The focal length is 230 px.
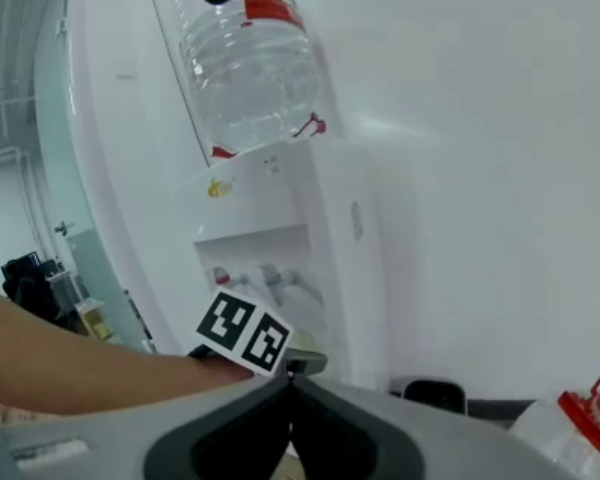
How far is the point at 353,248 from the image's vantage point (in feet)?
1.13

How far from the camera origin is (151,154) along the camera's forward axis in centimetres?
76.3

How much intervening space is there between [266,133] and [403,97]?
291 millimetres

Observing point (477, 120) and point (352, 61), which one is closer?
point (477, 120)

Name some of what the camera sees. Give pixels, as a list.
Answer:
- white water dispenser (284, 284)

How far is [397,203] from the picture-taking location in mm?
478

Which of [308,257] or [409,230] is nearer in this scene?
[308,257]

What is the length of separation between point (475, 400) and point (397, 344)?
0.30 m

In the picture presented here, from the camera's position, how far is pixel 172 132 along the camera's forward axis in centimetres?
71.0

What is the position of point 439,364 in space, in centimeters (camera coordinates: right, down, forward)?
(38.3, 33.0, 51.1)

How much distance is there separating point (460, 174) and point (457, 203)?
5.8cm

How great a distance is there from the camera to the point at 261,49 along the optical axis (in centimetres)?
30.1

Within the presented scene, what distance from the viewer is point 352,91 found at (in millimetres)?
449

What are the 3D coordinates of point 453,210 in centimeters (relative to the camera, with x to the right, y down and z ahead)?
(31.8, -6.5, 42.7)

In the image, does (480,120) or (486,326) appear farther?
(486,326)

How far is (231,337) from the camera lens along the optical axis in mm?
190

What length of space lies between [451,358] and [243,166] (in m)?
0.66

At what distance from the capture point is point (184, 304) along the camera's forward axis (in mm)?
828
